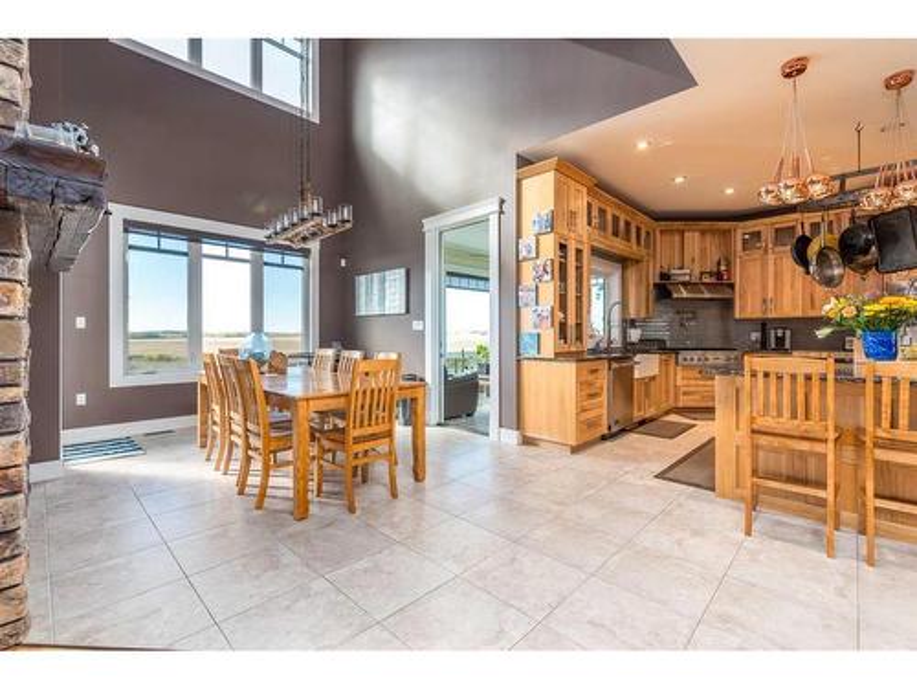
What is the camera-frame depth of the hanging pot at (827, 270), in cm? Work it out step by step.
Edges: (827, 246), (827, 288)
Real size across the view ≈ 37.4 cm
Size in the image = 288 − 246 = 42 px
Focal length ≈ 440 px
Distance from the camera = focal length × real size ÷ size in the image = 440 × 37.4 ÷ 42 = 391.8 cm
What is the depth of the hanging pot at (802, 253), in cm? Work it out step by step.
Edges: (808, 235), (804, 272)
Real size across the view ≈ 34.4 cm
Size in the image = √((808 − 804)² + (272 − 235)²) = 37 px
Distance from the camera = focal length × real size ÷ size in the image = 440 × 34.4 ÷ 37 = 409.1 cm
